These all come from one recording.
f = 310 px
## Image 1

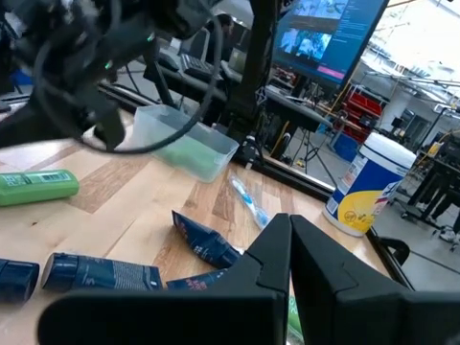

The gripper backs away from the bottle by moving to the right.
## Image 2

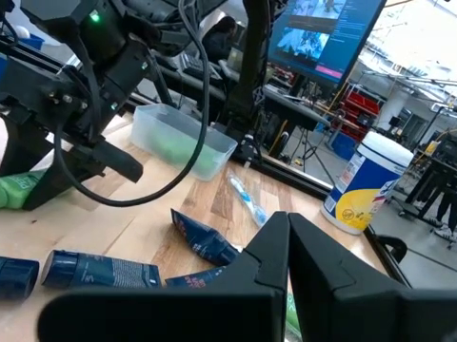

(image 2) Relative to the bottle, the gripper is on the right.
